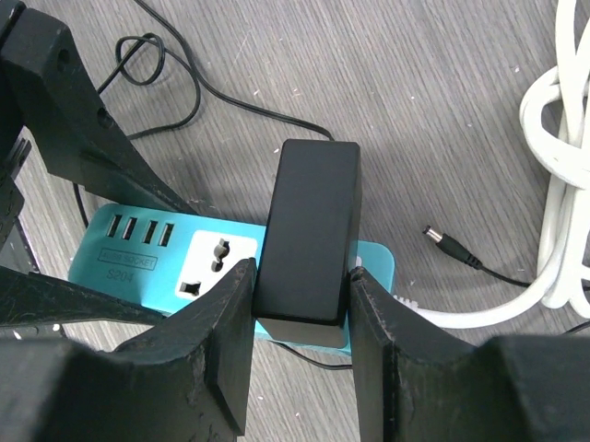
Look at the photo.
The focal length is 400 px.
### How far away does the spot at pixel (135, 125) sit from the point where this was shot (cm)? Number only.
24.0

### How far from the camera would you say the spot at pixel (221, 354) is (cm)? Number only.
8.6

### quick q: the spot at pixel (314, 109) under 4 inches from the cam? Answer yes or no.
No

